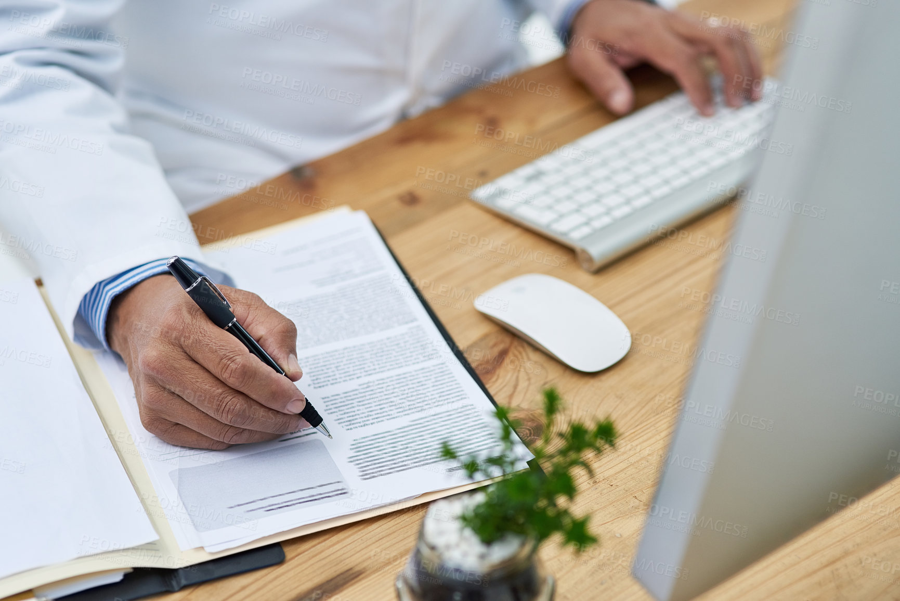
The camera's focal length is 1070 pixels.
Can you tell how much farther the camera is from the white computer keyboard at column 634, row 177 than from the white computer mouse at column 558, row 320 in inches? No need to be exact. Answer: approximately 5 inches
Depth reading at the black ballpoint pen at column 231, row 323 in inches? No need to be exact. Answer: approximately 27 inches
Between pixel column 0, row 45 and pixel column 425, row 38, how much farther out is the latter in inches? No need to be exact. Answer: approximately 10 inches
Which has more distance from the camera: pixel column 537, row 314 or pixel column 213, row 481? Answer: pixel column 537, row 314
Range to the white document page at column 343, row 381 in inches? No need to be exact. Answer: approximately 28 inches
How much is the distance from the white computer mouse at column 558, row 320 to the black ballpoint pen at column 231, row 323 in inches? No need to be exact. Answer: approximately 9 inches
